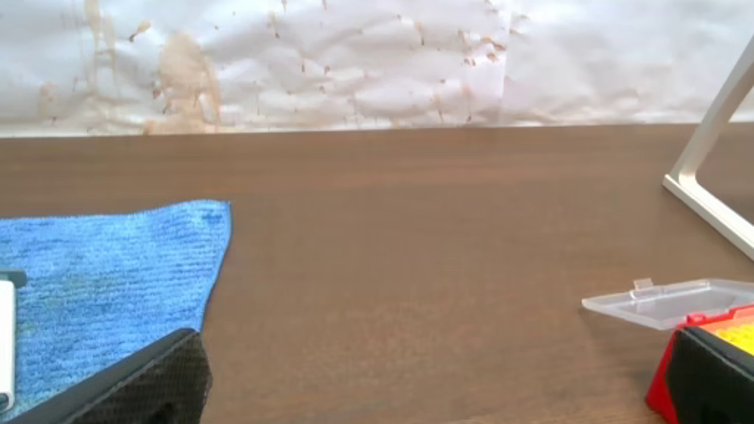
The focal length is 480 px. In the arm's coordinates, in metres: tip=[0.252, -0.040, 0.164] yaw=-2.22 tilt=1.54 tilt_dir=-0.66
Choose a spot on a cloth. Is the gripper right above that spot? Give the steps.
Cloth: at (122, 268)
Spot straight below the gripper: below the image
Gap right in the image ≈ -0.230 m
Gap up in the image ≈ 0.203 m
Image right, in the arm's axes = (cos(yaw), sin(yaw)) = (cos(-2.22), sin(-2.22)) = (-0.605, -0.797)
Image up, in the arm's axes = (-sin(yaw), cos(yaw)) = (0.797, -0.605)
Move = gap right · image right + gap up · image up = -0.230 · (-0.605, -0.797) + 0.203 · (0.797, -0.605) = (0.301, 0.060) m
New position = tip + move = (0.252, -0.040) + (0.301, 0.060) = (0.553, 0.020) m
Length of the move = √(0.301² + 0.060²) = 0.307 m
Lined up (within 0.02 m)? 0.307 ≥ 0.02, so no
